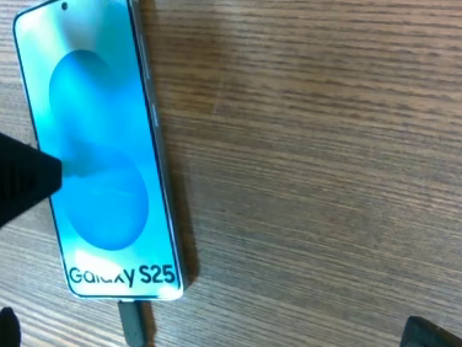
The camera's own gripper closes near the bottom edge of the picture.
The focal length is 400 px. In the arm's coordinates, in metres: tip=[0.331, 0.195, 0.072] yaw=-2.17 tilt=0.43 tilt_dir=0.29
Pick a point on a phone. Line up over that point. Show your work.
Phone: at (79, 33)
Going straight down, the gripper lands at: (275, 240)
Offset right in the picture ≈ -0.089 m
Offset up in the picture ≈ 0.089 m
Picture right, in the arm's axes = (cos(yaw), sin(yaw)) = (cos(-2.17), sin(-2.17)) = (-0.564, -0.826)
Picture up, in the arm's axes = (-sin(yaw), cos(yaw)) = (0.826, -0.564)
Move = offset right * picture right + offset up * picture up = -0.089 * (-0.564, -0.826) + 0.089 * (0.826, -0.564) = (0.124, 0.023) m
New position = tip + move = (0.331, 0.195) + (0.124, 0.023) = (0.455, 0.218) m
Distance to move = sqrt(0.124^2 + 0.023^2) = 0.126 m
Lined up before the move (within 0.02 m)? 0.126 >= 0.02, so no
